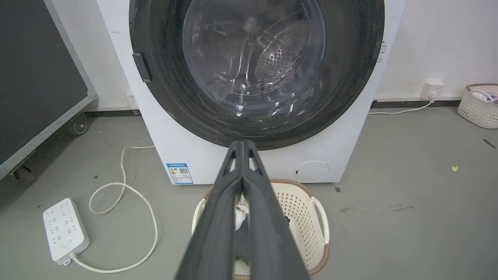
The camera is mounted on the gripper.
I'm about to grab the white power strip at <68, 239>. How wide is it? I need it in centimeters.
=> About 11.0 centimeters
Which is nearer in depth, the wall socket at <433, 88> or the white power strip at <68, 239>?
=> The white power strip
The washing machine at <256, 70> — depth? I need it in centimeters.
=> About 47.0 centimeters
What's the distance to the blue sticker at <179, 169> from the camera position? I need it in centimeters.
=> About 64.6 centimeters
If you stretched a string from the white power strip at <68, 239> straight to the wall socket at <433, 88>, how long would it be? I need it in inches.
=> About 67.0 inches
